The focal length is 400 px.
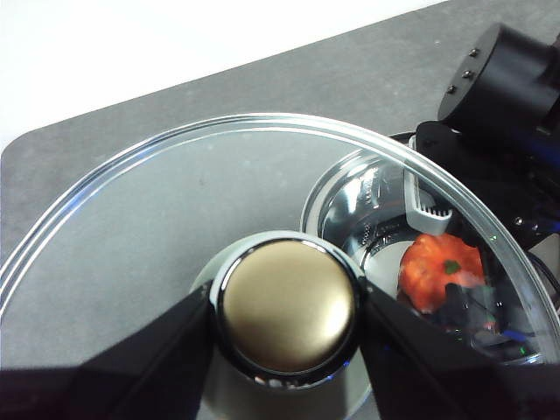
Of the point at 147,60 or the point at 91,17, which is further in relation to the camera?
the point at 147,60

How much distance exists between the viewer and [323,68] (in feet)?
2.488

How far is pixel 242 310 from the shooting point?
0.105 m

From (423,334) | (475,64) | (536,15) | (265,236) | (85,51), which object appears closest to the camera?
(423,334)

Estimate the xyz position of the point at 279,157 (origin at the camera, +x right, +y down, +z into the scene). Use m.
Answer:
(-0.011, -0.079, 0.597)

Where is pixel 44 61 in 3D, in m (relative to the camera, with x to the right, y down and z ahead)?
(-0.414, -0.254, 0.680)

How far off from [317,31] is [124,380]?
32.84 inches

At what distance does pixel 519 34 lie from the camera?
0.729 ft

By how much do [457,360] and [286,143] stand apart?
21.75 inches

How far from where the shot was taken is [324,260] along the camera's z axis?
0.365 ft

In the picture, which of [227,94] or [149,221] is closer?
[149,221]

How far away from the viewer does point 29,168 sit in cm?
71.0

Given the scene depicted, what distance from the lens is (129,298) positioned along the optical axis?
50.1 cm

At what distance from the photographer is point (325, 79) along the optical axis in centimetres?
73.4

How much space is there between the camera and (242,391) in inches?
4.39

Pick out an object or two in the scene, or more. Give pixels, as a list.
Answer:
- glass lid [158,227]

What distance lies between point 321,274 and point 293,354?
22 mm

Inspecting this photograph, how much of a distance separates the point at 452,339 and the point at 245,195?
50.2 centimetres
